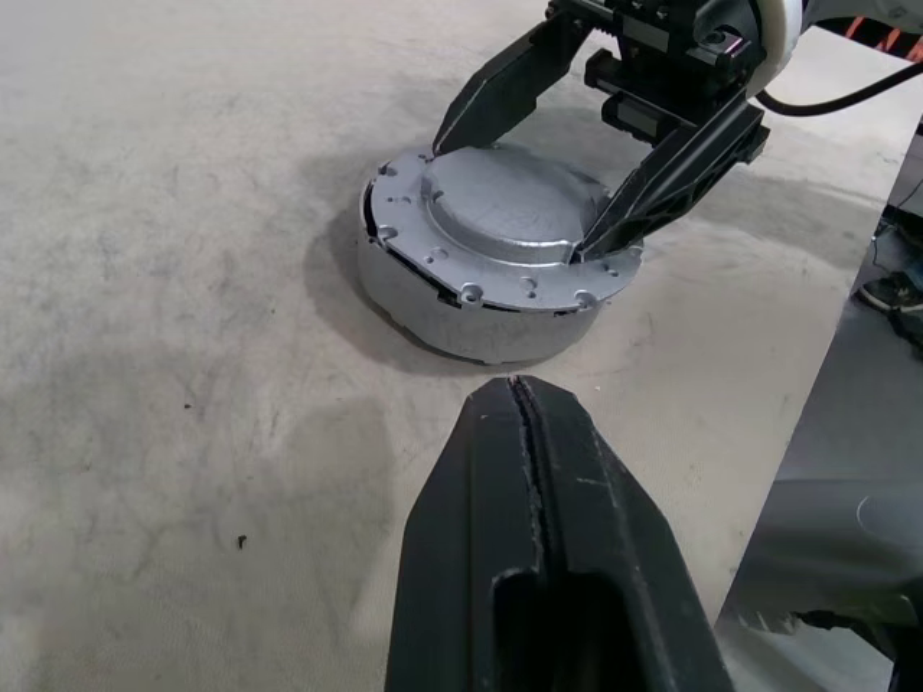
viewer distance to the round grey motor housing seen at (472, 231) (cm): 18.0
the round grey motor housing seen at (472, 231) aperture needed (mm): 94
